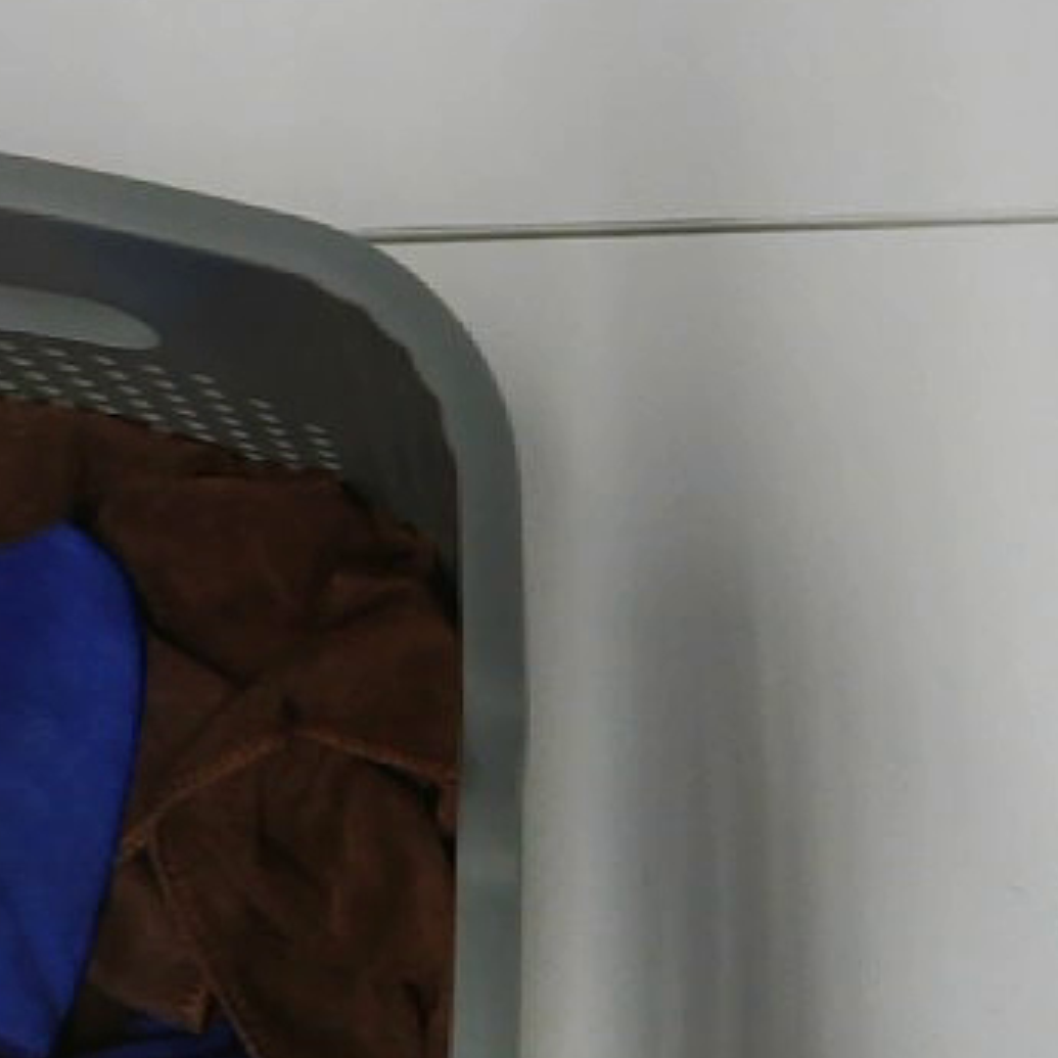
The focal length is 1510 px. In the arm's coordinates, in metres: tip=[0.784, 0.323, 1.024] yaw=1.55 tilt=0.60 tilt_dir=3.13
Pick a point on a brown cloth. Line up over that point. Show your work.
Brown cloth: pixel (268, 774)
Spot straight below the gripper: (523, 805)
Offset right in the image ≈ -0.059 m
Offset up in the image ≈ 0.005 m
Image right, in the arm's axes = (cos(yaw), sin(yaw)) = (cos(1.55), sin(1.55)) = (0.021, 1.000)
Image up, in the arm's axes = (-sin(yaw), cos(yaw)) = (-1.000, 0.021)
Move = offset right × image right + offset up × image up = -0.059 × (0.021, 1.000) + 0.005 × (-1.000, 0.021) = (-0.006, -0.059) m
New position = tip + move = (0.784, 0.323) + (-0.006, -0.059) = (0.778, 0.264) m
Length of the move = √((-0.006)² + (-0.059)²) = 0.059 m
Lined up already (within 0.02 m)? 0.059 ≥ 0.02, so no
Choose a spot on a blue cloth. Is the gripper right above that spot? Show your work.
Blue cloth: pixel (44, 716)
Spot straight below the gripper: (523, 805)
Offset right in the image ≈ -0.107 m
Offset up in the image ≈ 0.018 m
Image right, in the arm's axes = (cos(yaw), sin(yaw)) = (cos(1.55), sin(1.55)) = (0.021, 1.000)
Image up, in the arm's axes = (-sin(yaw), cos(yaw)) = (-1.000, 0.021)
Move = offset right × image right + offset up × image up = -0.107 × (0.021, 1.000) + 0.018 × (-1.000, 0.021) = (-0.020, -0.107) m
New position = tip + move = (0.784, 0.323) + (-0.020, -0.107) = (0.764, 0.216) m
Length of the move = √((-0.020)² + (-0.107)²) = 0.109 m
Lined up (within 0.02 m)? 0.109 ≥ 0.02, so no
